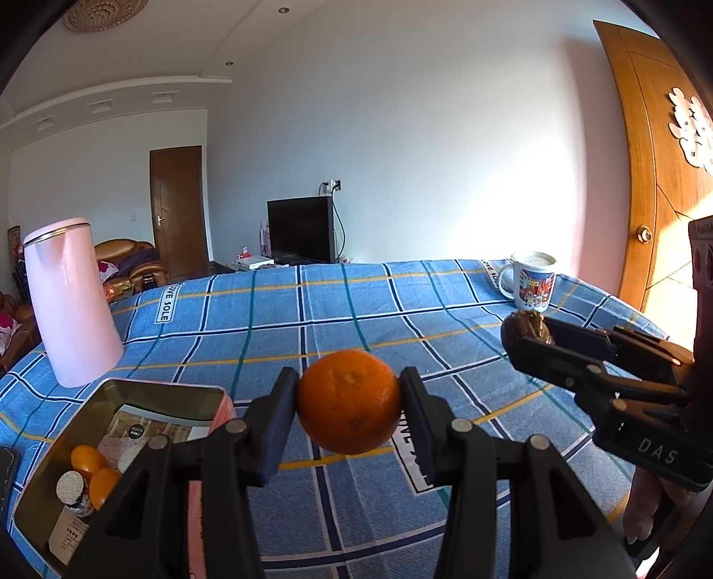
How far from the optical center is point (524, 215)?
966mm

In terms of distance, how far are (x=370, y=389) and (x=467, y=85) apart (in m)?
1.451

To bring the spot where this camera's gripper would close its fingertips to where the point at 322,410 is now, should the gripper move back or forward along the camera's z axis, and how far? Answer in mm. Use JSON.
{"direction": "back", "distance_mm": 34}

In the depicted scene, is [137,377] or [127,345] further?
[127,345]

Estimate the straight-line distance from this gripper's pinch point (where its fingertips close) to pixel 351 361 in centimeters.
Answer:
2.4

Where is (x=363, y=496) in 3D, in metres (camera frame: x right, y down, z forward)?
(0.010, 0.128, 0.149)

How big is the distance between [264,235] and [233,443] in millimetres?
2505

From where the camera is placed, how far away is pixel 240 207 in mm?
2885

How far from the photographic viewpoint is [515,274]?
42.9cm

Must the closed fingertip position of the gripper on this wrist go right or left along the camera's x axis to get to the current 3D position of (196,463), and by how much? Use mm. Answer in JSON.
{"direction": "left", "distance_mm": 44}

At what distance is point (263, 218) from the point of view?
2537mm

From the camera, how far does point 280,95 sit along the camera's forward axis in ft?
6.058

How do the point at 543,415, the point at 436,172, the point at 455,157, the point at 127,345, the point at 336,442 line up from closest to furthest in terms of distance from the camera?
the point at 336,442, the point at 543,415, the point at 127,345, the point at 455,157, the point at 436,172

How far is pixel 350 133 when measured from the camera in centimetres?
149.3

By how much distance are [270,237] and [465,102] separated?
1748 millimetres

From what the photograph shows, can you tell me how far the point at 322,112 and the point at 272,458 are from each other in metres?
2.087

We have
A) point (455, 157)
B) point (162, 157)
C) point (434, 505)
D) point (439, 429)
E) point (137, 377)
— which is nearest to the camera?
point (439, 429)

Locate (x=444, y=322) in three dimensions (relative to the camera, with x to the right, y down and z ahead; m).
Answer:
(0.143, 0.027, 0.392)

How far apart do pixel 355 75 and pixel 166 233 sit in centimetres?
355.1

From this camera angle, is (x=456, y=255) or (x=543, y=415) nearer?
(x=543, y=415)

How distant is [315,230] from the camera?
1718 millimetres

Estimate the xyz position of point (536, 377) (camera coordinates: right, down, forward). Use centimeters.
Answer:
(9.5, 3.7, 11.1)

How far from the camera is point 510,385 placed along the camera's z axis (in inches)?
9.57

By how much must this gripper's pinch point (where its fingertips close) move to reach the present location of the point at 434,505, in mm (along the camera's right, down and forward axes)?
(57, 98, 7)

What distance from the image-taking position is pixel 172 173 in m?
3.178

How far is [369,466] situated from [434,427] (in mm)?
126

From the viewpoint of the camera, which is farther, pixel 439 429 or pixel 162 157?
pixel 162 157
